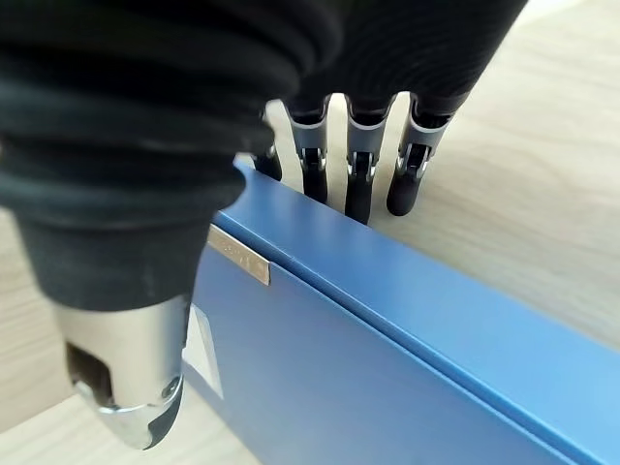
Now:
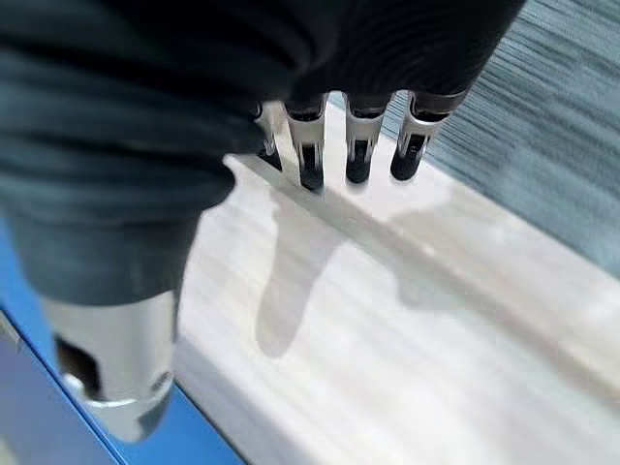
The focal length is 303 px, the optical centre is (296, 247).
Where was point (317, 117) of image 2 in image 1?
on the gripper
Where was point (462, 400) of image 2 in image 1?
out of view
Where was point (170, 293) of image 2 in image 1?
on the gripper
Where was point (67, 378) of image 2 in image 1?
on the gripper
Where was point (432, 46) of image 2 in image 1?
on the gripper
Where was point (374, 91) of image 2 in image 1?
on the gripper
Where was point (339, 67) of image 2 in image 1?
on the gripper
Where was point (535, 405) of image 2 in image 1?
out of view
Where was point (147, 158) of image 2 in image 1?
on the gripper
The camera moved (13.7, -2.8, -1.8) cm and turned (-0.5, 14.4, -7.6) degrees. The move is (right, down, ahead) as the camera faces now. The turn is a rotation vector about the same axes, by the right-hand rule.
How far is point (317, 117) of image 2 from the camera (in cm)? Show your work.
In image 1: it moves with the camera, so can't triangulate
Depth by eye ≈ 12.1 cm
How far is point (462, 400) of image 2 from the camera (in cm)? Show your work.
In image 1: out of view, so can't triangulate
Depth by eye ≈ 9.7 cm
